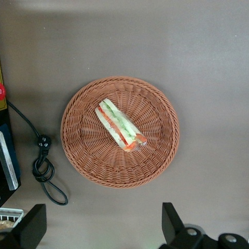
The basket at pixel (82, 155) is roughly 0.29 meters across.
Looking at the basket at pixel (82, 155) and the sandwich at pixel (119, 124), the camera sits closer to the sandwich.
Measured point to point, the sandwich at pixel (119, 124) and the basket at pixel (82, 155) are 0.16 meters apart.
